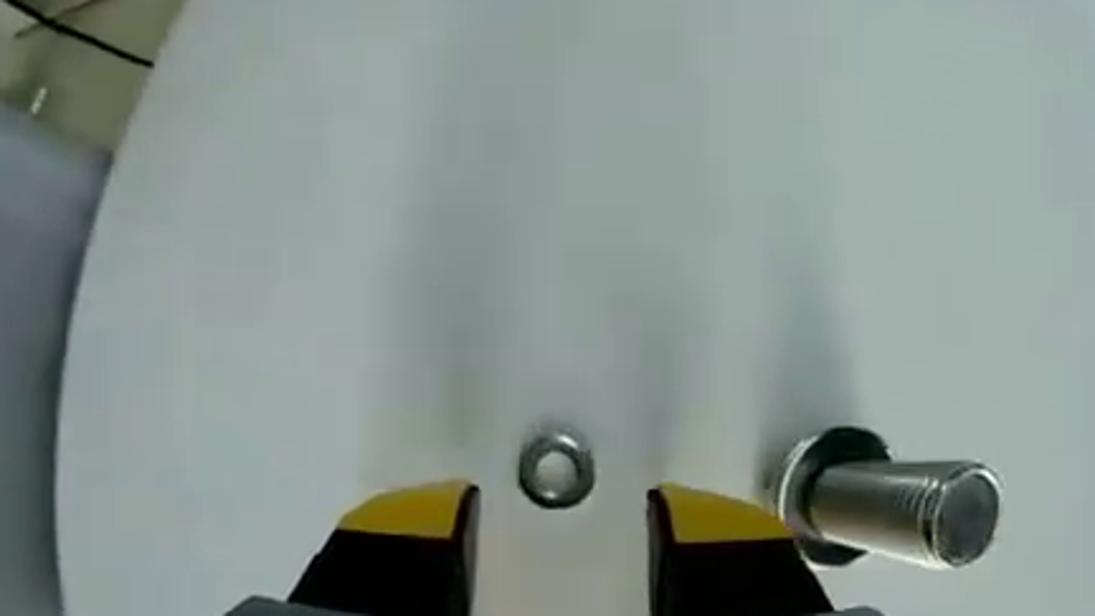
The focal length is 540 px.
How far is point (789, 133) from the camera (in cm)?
15.7
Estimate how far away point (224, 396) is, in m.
0.139
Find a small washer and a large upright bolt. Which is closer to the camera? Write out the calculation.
Small washer: at (553, 467), depth ~ 12.8 cm
Large upright bolt: at (890, 505), depth ~ 7.2 cm
Depths: 7.2 < 12.8
Answer: large upright bolt
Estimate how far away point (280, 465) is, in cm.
13.2
